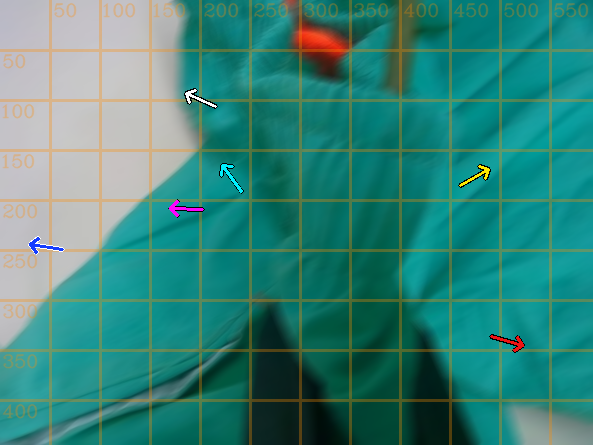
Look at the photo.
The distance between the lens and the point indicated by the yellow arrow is 12.3 cm.
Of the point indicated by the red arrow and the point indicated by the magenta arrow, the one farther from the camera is the point indicated by the magenta arrow.
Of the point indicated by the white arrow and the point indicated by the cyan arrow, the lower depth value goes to the point indicated by the cyan arrow.
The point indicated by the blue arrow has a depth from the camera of 16.6 cm.
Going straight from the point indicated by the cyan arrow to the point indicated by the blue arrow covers 10.0 cm.
